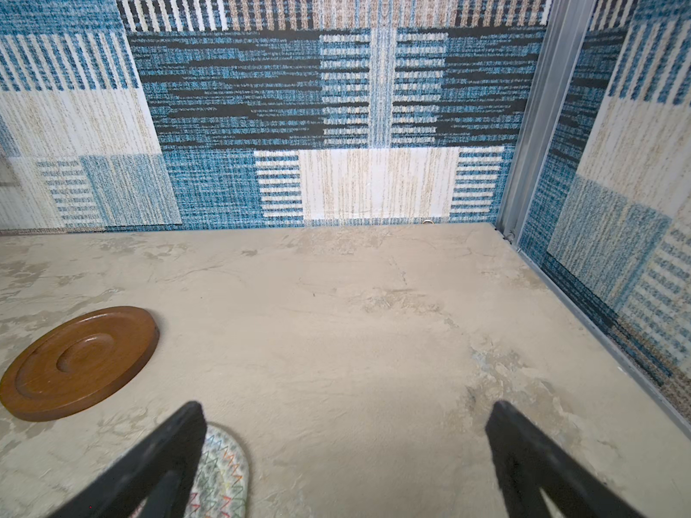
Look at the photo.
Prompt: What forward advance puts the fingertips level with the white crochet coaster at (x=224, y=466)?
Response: 5.2 centimetres

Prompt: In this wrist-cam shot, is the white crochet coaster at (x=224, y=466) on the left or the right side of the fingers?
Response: left

